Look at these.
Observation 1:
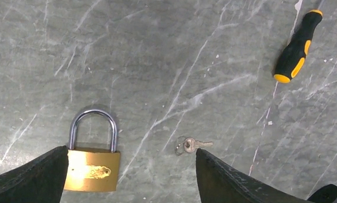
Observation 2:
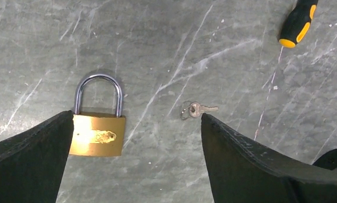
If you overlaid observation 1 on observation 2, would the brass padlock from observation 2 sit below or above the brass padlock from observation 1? Above
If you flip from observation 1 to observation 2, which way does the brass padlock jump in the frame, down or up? Up
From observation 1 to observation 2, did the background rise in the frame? Yes
